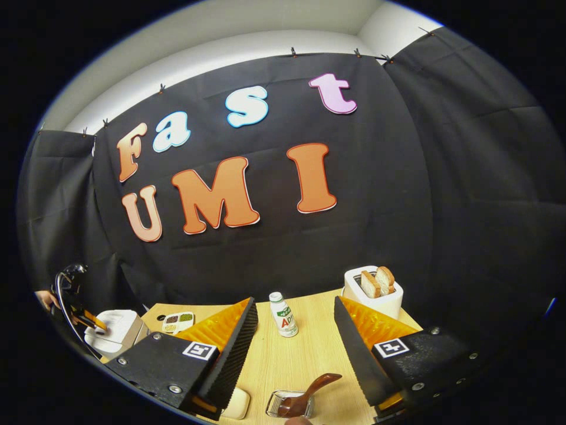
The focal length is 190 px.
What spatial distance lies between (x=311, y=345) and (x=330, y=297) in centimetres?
27.6

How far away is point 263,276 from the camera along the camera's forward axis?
808 millimetres

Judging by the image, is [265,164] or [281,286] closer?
[265,164]

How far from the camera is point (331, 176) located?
73.4cm

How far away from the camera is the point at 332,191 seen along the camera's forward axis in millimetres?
742

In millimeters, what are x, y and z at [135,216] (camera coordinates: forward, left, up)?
(812, 823, -21)

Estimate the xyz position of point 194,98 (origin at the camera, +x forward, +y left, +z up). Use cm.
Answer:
(69.5, 44.7, 63.7)

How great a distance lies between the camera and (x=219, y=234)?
0.778 meters

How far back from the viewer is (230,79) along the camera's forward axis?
0.675m

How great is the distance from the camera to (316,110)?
2.283ft

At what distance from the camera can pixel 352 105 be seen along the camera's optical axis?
27.06 inches

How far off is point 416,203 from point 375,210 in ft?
0.743

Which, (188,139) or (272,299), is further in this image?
(188,139)

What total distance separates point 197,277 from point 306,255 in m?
0.558

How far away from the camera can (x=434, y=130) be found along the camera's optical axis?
0.557m

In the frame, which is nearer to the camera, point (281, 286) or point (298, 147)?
point (298, 147)

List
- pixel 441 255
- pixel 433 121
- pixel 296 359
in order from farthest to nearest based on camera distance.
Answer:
1. pixel 441 255
2. pixel 433 121
3. pixel 296 359

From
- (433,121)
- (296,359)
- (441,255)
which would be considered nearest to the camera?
(296,359)

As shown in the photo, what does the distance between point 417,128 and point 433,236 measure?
0.603 m

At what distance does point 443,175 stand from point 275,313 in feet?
2.905

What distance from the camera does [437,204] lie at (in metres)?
0.644

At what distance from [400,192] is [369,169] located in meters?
0.187

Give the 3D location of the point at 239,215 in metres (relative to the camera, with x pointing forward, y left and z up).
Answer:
(0.758, 0.180, -0.012)
